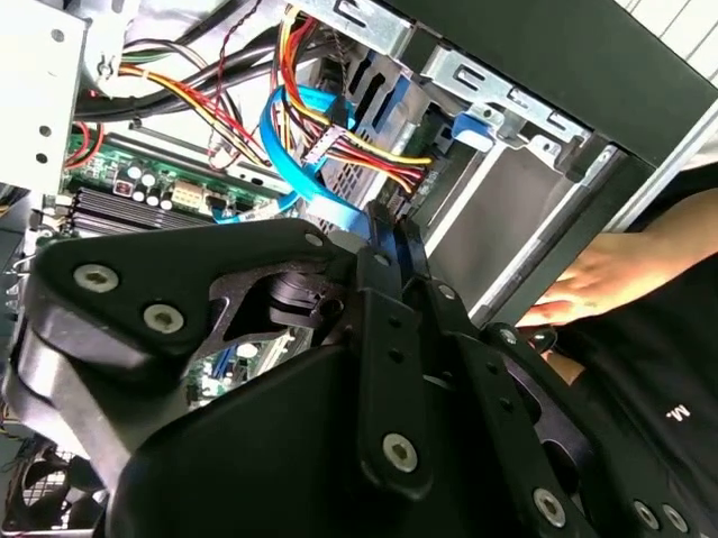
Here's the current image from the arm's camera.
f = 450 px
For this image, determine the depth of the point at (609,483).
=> Looks like 8.6 cm.
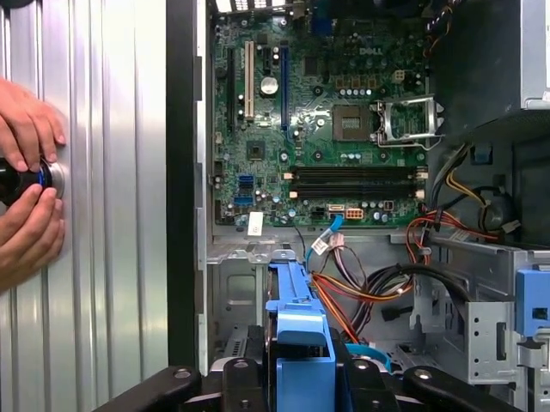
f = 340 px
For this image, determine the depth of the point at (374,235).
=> Looks like 39.9 cm.
